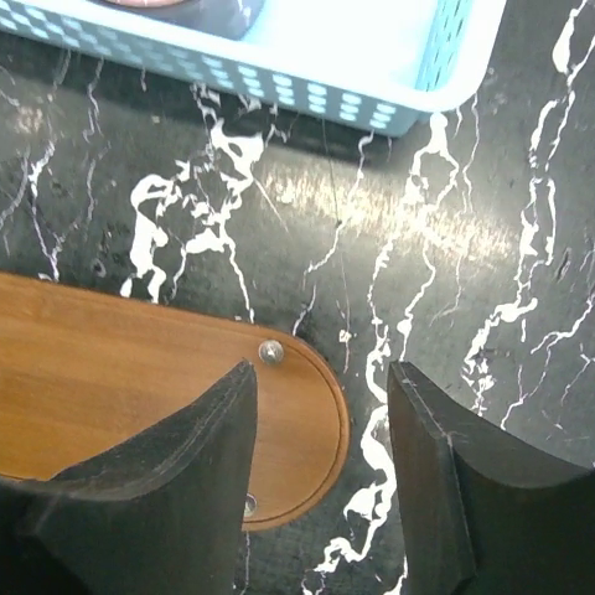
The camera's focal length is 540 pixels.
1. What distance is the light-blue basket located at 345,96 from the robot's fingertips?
11.9 cm
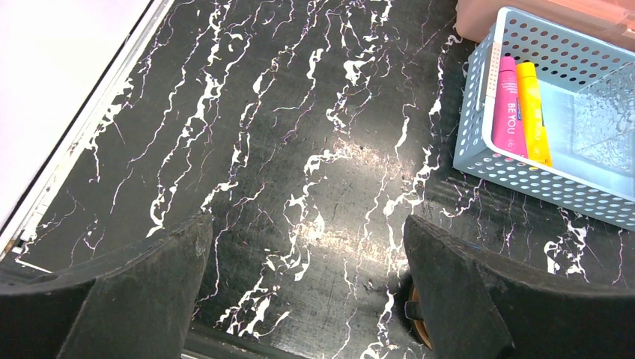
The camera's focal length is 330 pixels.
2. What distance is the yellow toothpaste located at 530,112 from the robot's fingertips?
42.4 cm
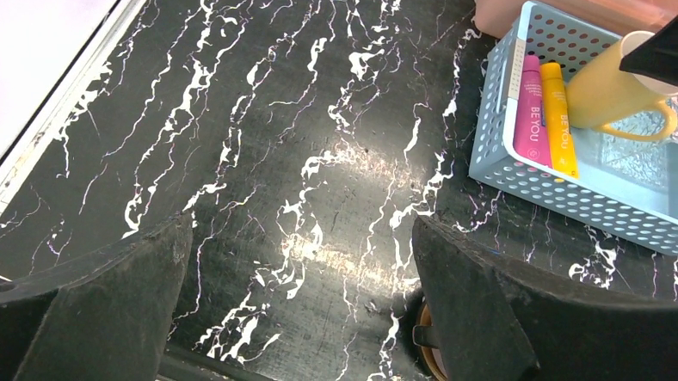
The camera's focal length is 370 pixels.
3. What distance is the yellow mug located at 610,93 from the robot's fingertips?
43.8 cm
